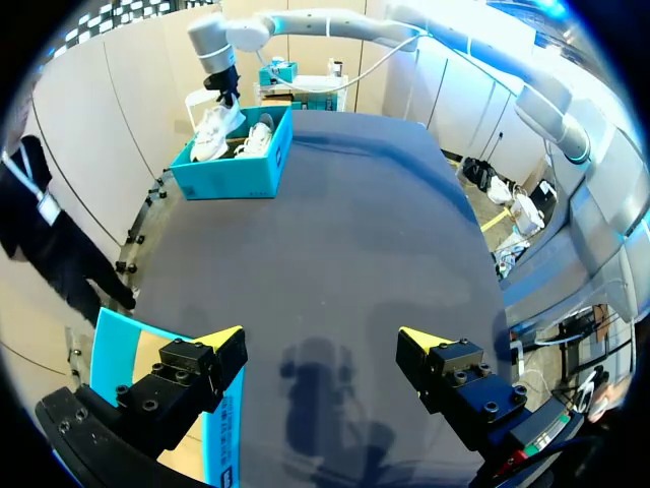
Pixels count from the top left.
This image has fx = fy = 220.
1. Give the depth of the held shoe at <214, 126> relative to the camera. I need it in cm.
49.9
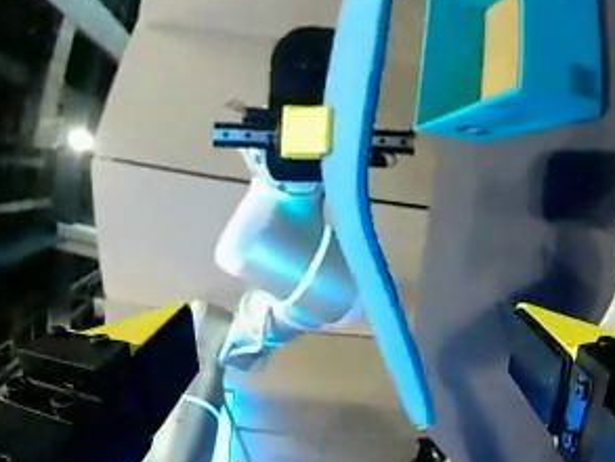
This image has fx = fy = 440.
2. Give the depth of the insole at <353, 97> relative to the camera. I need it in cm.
16.7
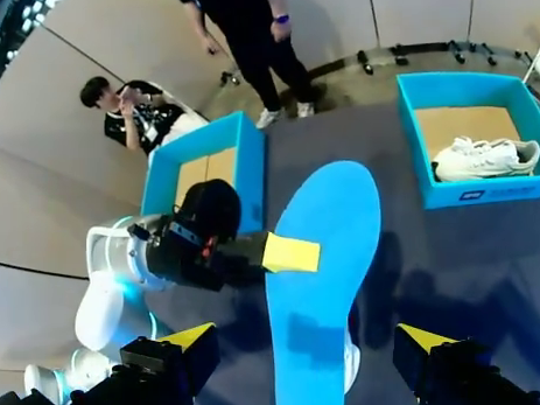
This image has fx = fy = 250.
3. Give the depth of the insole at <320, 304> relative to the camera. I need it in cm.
16.1
